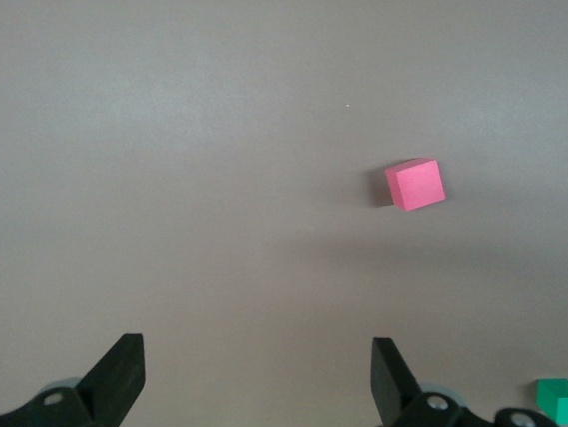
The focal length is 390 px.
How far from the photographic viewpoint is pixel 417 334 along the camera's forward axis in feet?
2.148

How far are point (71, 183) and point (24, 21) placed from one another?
24.4 cm

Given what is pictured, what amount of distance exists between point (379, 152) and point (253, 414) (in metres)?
0.502

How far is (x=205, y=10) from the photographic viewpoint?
0.562 metres

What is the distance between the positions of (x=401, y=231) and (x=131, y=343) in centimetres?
53.9

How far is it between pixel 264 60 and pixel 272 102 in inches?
2.44

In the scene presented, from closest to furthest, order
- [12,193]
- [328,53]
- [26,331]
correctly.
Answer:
[328,53], [12,193], [26,331]

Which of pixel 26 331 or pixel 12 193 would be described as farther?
pixel 26 331

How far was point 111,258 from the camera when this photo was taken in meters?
0.631

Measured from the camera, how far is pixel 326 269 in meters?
0.634

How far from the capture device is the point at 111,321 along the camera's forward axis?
652mm

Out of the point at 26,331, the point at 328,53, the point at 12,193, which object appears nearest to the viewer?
the point at 328,53

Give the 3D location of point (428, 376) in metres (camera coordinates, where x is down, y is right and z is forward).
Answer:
(0.282, 0.251, 0.670)

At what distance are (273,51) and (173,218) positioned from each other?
0.300 metres

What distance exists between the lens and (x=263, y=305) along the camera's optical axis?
0.646m

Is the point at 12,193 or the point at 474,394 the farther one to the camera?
the point at 474,394

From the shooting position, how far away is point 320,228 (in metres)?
0.621

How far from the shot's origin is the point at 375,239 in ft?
2.050

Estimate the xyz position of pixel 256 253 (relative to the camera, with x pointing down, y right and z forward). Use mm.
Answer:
(65, -45, 630)

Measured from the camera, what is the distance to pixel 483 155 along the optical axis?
23.63 inches

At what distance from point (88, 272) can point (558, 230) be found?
0.771 metres

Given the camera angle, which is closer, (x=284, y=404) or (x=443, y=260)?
(x=443, y=260)

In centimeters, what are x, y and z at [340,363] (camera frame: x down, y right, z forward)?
(25.8, 9.8, 66.5)
